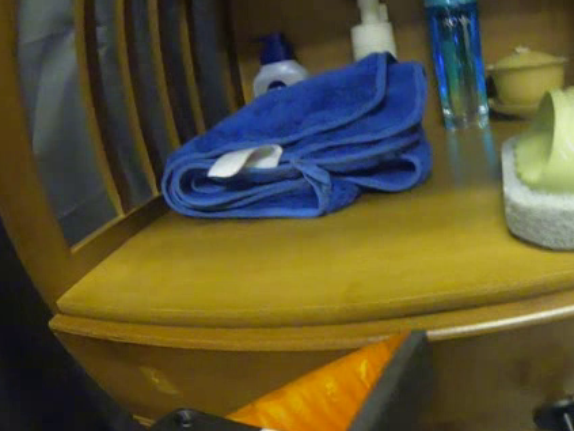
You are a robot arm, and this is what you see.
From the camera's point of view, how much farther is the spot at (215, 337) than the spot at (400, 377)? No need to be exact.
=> about 7 centimeters
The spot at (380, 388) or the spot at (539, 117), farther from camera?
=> the spot at (539, 117)
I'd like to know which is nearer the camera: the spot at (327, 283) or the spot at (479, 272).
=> the spot at (479, 272)
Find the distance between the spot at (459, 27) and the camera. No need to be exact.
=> about 35 centimeters
